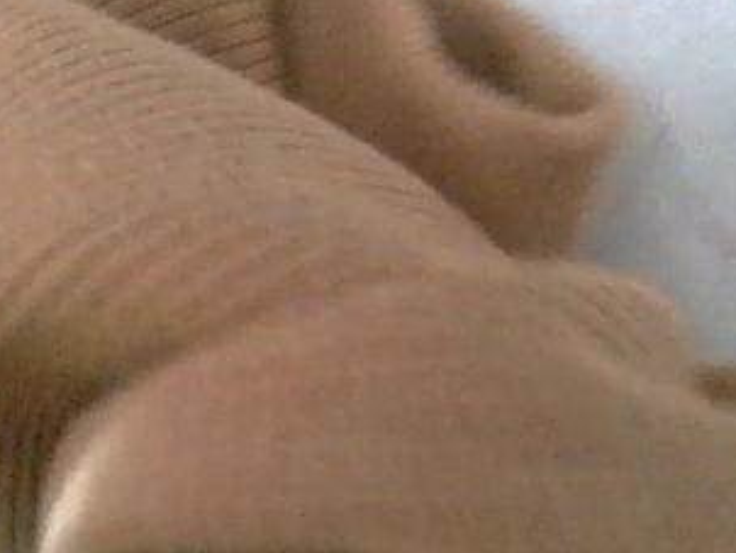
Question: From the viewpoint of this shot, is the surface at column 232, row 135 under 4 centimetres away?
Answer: no

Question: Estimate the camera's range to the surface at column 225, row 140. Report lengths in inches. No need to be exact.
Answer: 3 inches or so.

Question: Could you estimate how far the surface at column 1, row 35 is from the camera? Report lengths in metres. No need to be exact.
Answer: It's roughly 0.07 metres from the lens.

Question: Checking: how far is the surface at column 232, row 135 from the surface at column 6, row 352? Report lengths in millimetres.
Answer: It's about 22 millimetres.

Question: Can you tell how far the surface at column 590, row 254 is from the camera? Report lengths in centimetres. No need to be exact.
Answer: Roughly 9 centimetres from the viewpoint.

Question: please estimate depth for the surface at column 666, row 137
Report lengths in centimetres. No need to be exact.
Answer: About 9 centimetres.

